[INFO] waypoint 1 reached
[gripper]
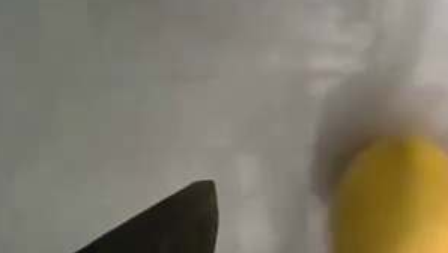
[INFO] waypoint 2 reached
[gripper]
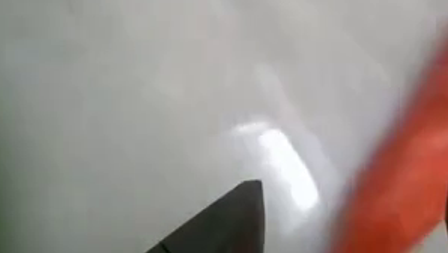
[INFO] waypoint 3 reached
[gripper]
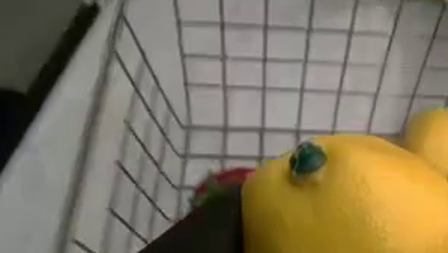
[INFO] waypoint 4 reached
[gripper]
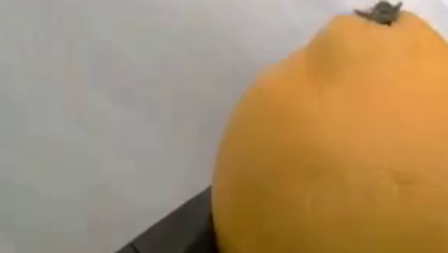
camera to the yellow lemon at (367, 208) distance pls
approximately 69 mm

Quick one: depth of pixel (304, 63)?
approximately 84 mm

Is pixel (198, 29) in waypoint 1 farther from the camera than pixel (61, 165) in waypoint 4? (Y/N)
N

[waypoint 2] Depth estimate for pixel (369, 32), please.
approximately 188 mm

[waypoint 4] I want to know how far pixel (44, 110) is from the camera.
approximately 188 mm

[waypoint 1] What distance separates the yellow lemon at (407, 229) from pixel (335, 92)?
approximately 53 mm

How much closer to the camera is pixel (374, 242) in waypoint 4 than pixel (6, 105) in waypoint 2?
109 mm

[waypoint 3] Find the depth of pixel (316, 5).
approximately 478 mm

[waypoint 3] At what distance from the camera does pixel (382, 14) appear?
approximately 465 mm

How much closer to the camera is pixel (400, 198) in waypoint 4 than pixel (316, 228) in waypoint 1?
136 mm

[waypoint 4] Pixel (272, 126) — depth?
approximately 80 mm

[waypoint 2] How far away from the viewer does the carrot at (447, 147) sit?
approximately 142 mm

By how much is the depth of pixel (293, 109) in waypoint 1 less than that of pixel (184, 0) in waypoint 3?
307 mm

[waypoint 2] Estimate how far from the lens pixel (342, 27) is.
approximately 189 mm

